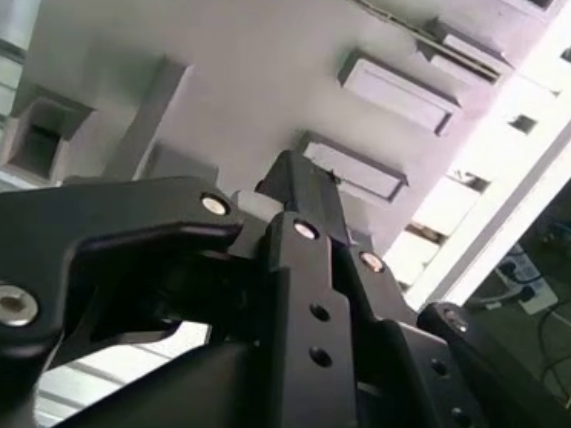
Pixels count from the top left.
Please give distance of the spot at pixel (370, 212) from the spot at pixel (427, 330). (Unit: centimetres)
Around 22 cm.
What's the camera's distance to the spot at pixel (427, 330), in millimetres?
Roughly 123 mm.
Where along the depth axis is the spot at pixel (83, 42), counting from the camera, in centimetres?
Somewhere near 29 cm.
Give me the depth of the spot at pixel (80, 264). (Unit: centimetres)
That's 9 cm.
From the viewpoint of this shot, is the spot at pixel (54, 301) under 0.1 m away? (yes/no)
yes
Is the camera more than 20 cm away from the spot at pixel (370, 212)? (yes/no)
yes
